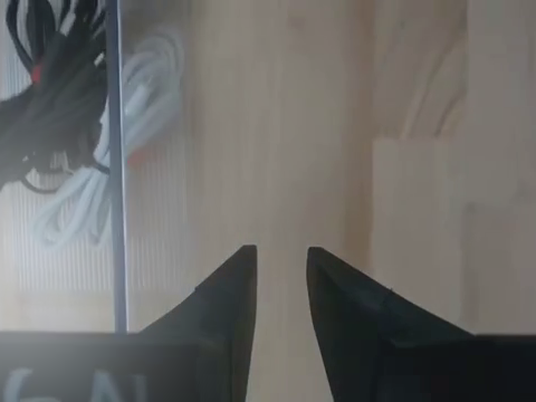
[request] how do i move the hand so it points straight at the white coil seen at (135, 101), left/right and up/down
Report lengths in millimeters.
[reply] Left: 83 mm, up: 40 mm
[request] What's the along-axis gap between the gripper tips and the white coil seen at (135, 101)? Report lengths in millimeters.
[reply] 130 mm
